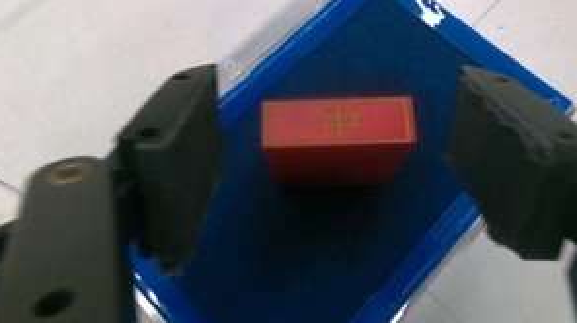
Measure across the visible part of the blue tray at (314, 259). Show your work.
True size ≈ 8.1 cm
Edges: (225, 98), (432, 270)
Size in the image = √((432 - 225)² + (270 - 98)²) = 269 px
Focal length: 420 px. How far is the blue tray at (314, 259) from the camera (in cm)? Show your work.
Distance = focal length × true size / size in the image = 420 × 8.1 / 269 = 12.6 cm
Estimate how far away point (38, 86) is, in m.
0.158
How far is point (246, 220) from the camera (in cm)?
12.6
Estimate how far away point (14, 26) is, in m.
0.167
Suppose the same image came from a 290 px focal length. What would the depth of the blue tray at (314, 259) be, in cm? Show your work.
Distance = focal length × true size / size in the image = 290 × 8.1 / 269 = 8.7 cm
